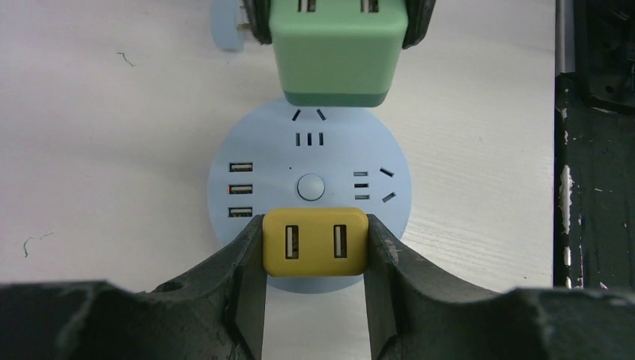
For the round blue socket hub near (x=307, y=157) to reach the location of the green plug near (x=336, y=37), what distances along the camera's left/right, up/down and forward/back are needed?
1.2 cm to the right, 2.7 cm up and 9.0 cm back
If the fingertips moved straight toward the yellow plug near (x=314, y=238) and could travel 1 cm, would they fall short of it? Write 1 for yes and 0 for no.
1
